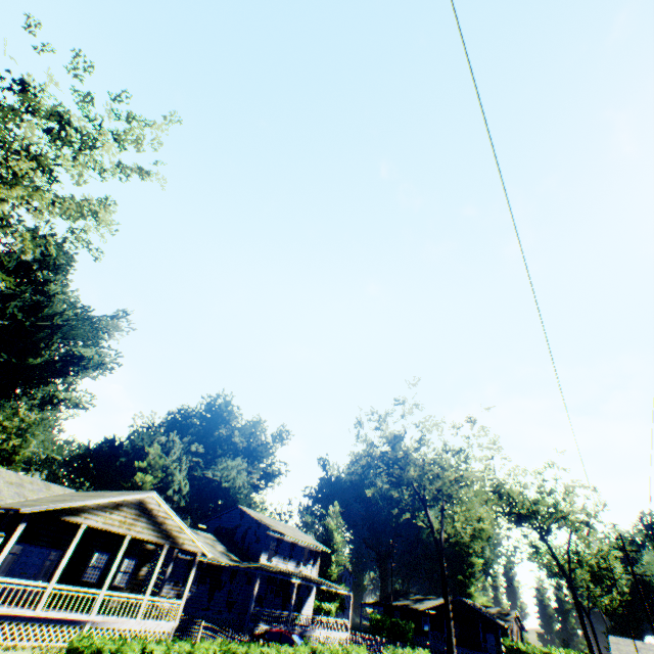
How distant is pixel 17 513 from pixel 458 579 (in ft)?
264

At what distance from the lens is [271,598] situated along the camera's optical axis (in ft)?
110

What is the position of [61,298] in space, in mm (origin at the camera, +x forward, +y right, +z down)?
(40531, -32868, -3483)

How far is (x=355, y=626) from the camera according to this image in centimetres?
6316

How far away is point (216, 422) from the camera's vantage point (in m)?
60.2

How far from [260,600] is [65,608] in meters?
20.5

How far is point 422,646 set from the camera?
51.3m

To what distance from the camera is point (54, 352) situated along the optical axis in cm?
4262

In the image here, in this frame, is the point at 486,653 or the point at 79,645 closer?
the point at 79,645

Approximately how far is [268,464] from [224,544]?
76.7ft

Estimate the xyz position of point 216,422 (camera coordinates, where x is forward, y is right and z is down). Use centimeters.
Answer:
(6019, -2041, 1759)

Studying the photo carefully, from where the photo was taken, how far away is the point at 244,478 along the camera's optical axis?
152ft

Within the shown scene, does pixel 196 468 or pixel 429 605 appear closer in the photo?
pixel 196 468

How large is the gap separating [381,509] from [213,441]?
43880mm

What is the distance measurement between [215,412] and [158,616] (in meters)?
41.2

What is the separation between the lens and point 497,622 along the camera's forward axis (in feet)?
150

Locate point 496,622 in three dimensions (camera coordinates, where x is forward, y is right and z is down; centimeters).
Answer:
(4581, 2369, 4145)

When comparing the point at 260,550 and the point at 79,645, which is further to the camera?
the point at 260,550

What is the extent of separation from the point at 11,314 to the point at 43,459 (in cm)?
4083

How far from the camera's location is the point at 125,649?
870 centimetres

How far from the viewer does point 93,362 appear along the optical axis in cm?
4312

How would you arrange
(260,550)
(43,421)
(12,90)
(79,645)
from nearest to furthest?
(79,645) → (12,90) → (260,550) → (43,421)

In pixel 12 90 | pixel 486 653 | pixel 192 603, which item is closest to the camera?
pixel 12 90
